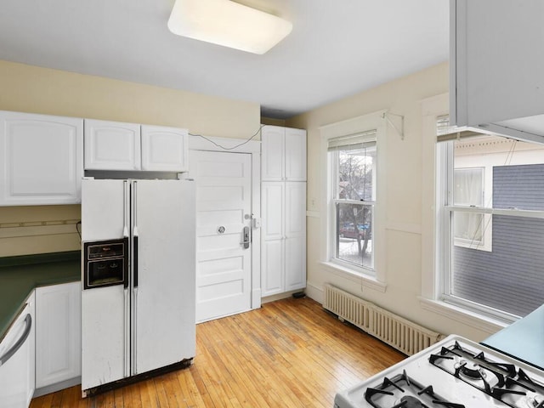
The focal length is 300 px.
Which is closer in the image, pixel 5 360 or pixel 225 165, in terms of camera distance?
pixel 5 360

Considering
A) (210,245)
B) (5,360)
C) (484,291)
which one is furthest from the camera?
(210,245)

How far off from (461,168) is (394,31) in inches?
47.6

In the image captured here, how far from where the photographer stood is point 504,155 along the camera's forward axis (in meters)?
2.15

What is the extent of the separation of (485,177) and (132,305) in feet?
9.48

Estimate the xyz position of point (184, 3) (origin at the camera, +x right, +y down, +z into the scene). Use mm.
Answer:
(-458, -1041, 1546)

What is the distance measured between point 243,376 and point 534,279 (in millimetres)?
2261

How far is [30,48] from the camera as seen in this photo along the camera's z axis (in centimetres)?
225

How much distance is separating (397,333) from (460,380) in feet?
5.74

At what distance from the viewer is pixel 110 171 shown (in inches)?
111

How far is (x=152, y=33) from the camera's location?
202 cm

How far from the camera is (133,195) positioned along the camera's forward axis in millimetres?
2295

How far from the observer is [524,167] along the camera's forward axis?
206 cm

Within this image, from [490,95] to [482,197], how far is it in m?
2.18

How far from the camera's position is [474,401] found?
1.03m

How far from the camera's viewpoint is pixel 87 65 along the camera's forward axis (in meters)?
2.54

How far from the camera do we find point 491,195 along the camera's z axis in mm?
2234

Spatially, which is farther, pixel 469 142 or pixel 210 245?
pixel 210 245

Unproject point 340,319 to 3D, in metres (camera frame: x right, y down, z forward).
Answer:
(0.78, 1.32, 3.39)

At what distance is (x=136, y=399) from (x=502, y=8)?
2.78 meters

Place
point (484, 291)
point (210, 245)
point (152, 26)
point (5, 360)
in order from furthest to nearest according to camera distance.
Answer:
1. point (210, 245)
2. point (484, 291)
3. point (152, 26)
4. point (5, 360)

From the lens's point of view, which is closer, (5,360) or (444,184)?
(5,360)

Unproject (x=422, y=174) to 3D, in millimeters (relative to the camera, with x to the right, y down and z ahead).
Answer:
(1322, -257, 2604)
